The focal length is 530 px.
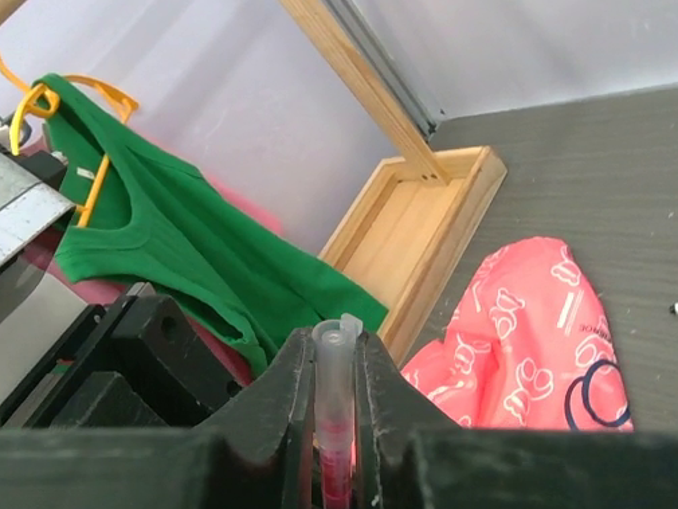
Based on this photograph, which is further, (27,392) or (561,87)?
(561,87)

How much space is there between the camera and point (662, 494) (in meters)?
0.031

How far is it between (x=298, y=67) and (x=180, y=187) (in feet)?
1.193

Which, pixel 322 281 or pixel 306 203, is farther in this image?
pixel 306 203

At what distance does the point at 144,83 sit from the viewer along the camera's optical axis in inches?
29.42

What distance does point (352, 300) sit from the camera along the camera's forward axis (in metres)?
0.715

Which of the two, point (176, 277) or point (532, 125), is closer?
point (176, 277)

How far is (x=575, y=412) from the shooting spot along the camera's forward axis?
0.454m

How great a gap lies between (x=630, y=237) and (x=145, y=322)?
22.29 inches

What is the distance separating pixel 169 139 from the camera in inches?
30.52

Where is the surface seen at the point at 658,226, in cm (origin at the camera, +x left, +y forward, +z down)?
(-34.5, 56.4, -3.0)

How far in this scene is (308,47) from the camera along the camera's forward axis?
0.889 meters

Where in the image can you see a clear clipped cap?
(336,344)

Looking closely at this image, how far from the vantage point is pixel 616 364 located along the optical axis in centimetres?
48.8

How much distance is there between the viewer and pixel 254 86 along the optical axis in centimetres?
84.2

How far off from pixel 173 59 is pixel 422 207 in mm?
430

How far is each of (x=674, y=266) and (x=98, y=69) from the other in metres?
0.731

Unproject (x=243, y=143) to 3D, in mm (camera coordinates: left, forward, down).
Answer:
(150, 841, -175)
